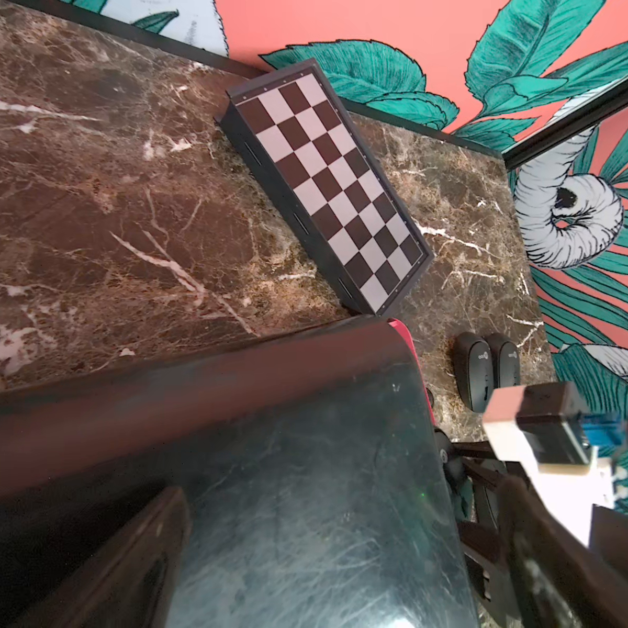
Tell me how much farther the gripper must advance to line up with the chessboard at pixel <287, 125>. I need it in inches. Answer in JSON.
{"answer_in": 12}
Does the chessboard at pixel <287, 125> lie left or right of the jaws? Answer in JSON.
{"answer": "left"}
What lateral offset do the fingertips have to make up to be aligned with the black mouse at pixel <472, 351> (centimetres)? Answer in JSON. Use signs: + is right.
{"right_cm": 17}
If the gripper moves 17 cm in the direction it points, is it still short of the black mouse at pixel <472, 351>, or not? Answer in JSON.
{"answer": true}
